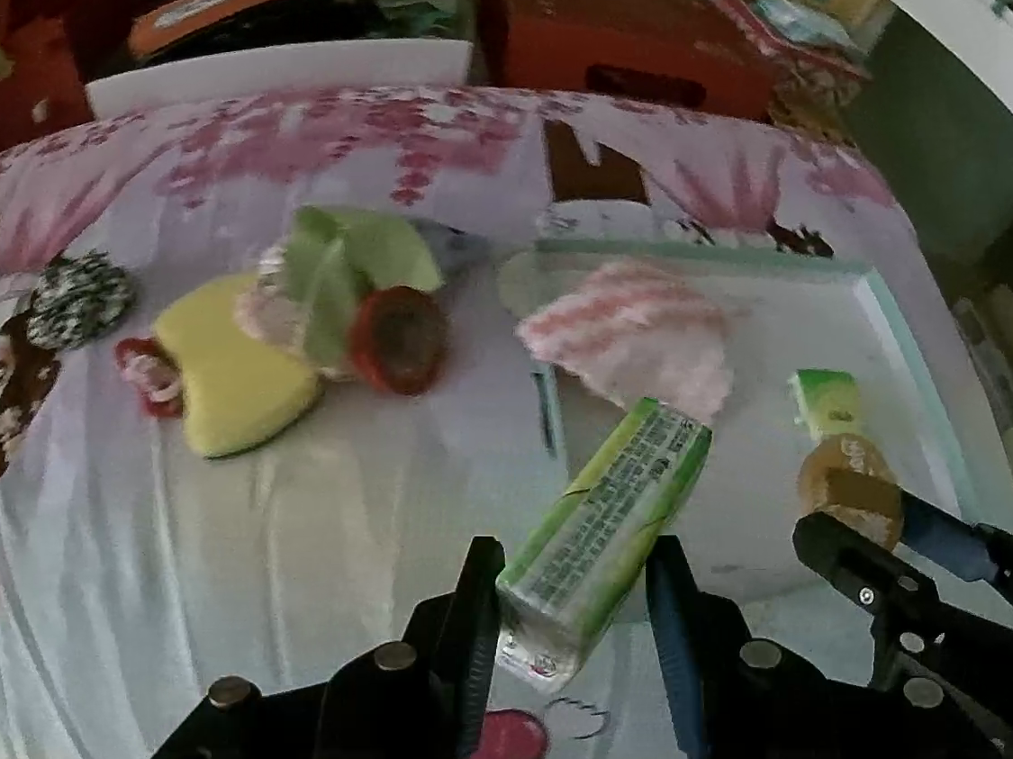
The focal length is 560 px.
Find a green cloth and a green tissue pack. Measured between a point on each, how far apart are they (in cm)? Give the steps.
Green cloth: at (347, 251), depth ≈ 27.7 cm
Green tissue pack: at (603, 522), depth ≈ 11.0 cm
Difference in the image plane ≈ 16.9 cm
Depth difference = 27.7 - 11.0 = 16.7 cm
Distance = √(difference in the image plane² + depth difference²) = √(16.9² + 16.7²) = 23.8 cm
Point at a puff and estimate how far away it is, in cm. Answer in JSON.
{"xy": [846, 481], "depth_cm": 17.4}
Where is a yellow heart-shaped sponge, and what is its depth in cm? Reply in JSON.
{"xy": [239, 378], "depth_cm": 24.4}
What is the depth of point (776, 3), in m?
0.551
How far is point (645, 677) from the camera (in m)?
0.255
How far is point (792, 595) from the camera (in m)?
0.291
